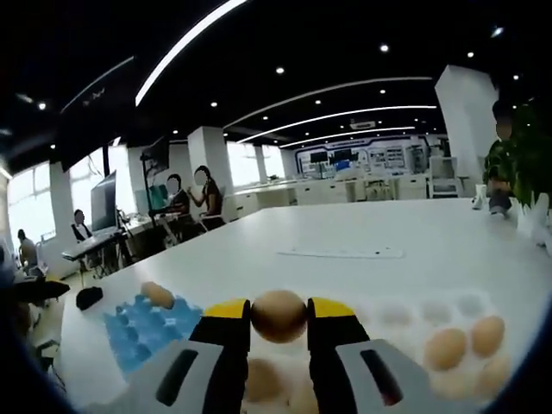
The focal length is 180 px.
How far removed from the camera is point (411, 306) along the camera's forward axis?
14.7 cm

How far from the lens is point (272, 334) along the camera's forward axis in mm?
93

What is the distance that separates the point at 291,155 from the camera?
6335mm

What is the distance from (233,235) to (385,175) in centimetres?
247.5

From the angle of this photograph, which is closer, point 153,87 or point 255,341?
point 255,341

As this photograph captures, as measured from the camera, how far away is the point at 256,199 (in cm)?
322.0

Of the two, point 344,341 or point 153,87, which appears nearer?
point 344,341

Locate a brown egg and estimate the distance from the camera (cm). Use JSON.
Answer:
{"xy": [279, 315], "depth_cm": 9.5}

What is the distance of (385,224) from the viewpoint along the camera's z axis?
0.50 m

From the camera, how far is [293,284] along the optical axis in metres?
0.30

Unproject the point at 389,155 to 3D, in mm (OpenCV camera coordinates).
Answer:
(4006, -2138, 5503)

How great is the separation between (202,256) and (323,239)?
1.150 feet

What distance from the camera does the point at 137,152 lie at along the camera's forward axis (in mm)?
3358

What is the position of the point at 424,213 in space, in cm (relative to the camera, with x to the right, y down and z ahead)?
(53.1, -0.4, 50.9)

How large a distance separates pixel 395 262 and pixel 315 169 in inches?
227.62

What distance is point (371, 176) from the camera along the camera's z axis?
2.53 meters

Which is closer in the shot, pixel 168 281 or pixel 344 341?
pixel 344 341

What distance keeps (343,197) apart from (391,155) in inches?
187.11
